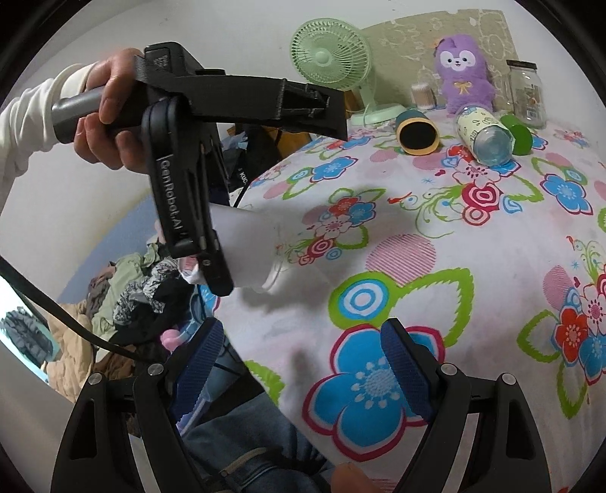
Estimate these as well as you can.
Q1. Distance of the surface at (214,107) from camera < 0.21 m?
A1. yes

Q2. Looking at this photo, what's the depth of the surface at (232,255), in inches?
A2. 6.5 in

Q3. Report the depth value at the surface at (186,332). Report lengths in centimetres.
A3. 70.7 cm

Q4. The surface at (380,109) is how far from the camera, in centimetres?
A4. 53.6 cm

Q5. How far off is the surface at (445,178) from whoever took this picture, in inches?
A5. 9.1 in

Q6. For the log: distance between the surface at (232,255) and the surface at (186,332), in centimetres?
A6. 69.2 cm

